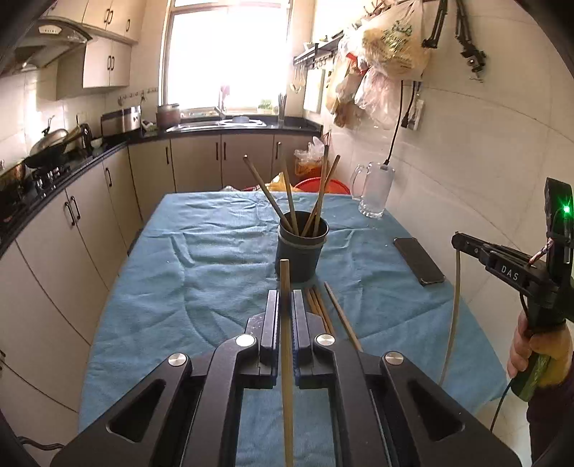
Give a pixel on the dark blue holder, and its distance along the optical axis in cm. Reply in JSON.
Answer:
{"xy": [301, 247], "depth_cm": 33.5}

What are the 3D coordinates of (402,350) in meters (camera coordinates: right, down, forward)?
(0.183, 0.174, 0.278)

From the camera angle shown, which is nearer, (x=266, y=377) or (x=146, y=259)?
(x=266, y=377)

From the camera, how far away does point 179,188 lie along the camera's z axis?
1.507m

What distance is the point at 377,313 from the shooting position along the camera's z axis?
0.341 metres

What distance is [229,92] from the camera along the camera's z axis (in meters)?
1.453

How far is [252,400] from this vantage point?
21.2cm

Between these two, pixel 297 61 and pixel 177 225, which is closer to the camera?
pixel 177 225

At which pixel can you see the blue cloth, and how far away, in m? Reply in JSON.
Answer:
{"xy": [201, 258], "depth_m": 0.406}

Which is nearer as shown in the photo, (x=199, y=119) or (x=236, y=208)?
(x=236, y=208)

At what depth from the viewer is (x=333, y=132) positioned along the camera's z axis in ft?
4.121

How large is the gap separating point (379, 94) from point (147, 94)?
1.930m

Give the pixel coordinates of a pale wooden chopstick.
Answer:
[285,359]

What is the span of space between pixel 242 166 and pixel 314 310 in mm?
1385

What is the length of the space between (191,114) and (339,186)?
1577mm

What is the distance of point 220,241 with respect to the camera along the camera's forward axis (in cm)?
45.5

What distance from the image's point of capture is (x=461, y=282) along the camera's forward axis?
478 mm

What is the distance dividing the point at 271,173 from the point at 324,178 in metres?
1.288

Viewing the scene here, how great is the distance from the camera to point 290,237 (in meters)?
0.333

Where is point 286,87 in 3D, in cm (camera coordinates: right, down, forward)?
(0.9, -133.2, 160.4)
